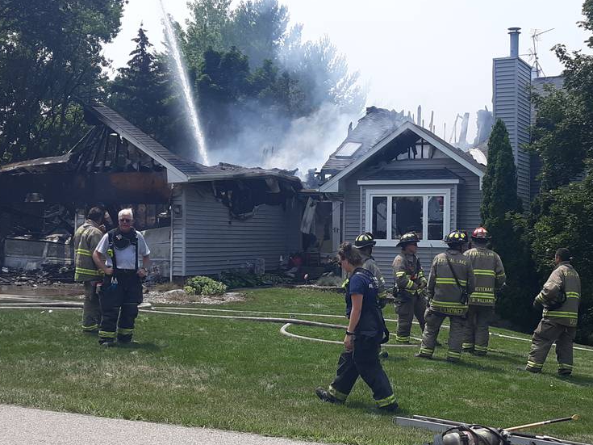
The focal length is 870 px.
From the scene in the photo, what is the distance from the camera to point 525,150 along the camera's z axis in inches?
894

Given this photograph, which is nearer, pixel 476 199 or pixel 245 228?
pixel 476 199

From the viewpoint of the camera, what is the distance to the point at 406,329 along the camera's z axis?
1411cm

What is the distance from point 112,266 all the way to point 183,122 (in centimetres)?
3516

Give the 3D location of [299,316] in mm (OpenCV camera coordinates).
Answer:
(71, 1859, 17342)

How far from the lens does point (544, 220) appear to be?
1959 centimetres

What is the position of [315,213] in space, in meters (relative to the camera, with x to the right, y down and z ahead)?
(0.67, -0.31, 31.20)

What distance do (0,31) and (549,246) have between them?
23.8m

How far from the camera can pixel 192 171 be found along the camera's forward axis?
24576 millimetres

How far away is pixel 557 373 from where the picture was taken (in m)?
12.1

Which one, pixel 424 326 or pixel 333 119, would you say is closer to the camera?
pixel 424 326

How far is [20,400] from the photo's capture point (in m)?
8.68

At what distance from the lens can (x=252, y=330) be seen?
14745 millimetres

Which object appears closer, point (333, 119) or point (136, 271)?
point (136, 271)

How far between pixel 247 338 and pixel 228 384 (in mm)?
3554

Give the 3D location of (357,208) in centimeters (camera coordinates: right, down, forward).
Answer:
(174, -39, 2500)

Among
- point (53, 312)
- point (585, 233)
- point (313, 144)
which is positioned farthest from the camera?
point (313, 144)

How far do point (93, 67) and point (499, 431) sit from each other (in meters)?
43.8

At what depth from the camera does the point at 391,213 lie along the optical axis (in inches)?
965

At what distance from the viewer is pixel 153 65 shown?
46.4 meters

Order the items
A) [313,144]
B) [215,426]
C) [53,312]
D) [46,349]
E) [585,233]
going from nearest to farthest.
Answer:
[215,426] → [46,349] → [53,312] → [585,233] → [313,144]

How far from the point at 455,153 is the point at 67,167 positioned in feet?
38.1

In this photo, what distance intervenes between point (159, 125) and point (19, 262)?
18.1 m
